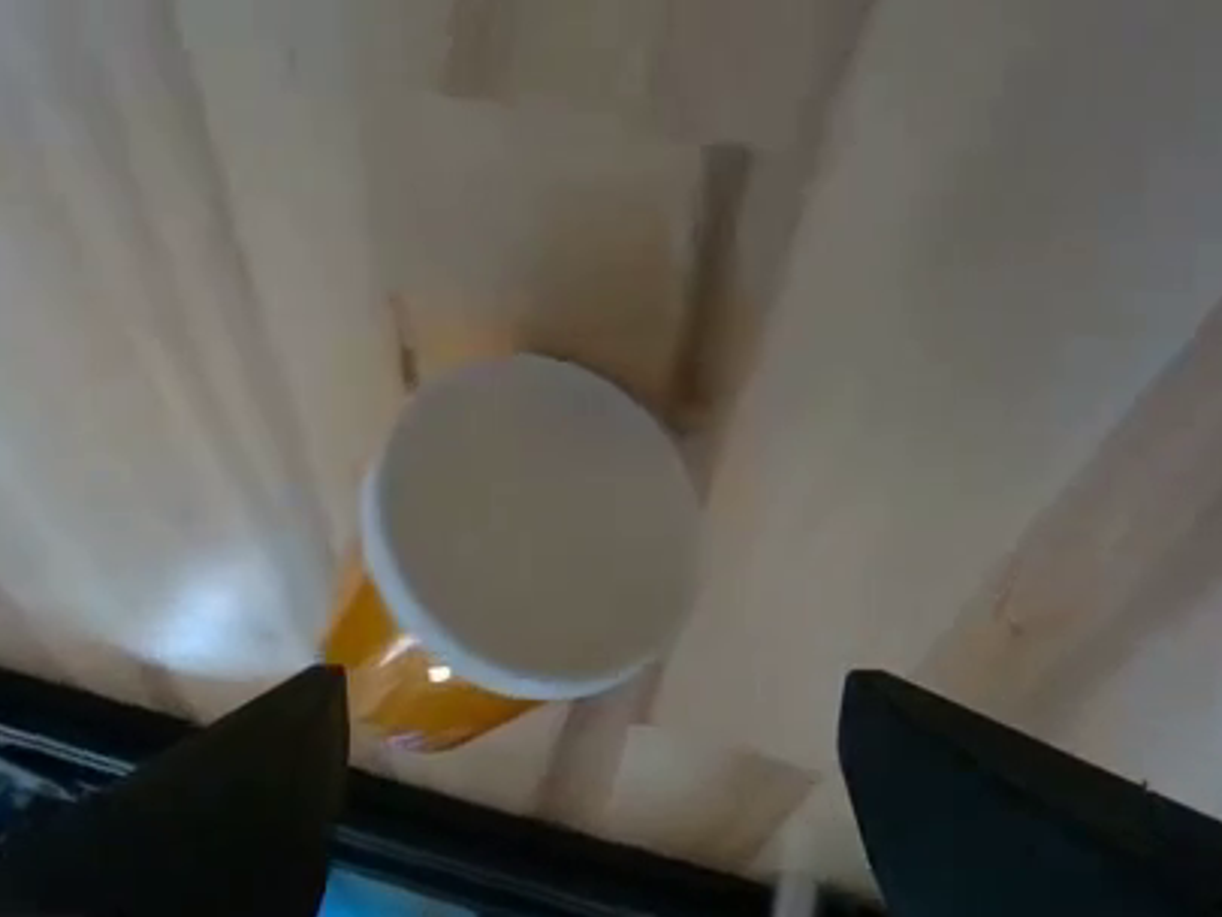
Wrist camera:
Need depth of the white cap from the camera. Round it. approximately 11 centimetres
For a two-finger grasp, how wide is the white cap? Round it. approximately 4 centimetres
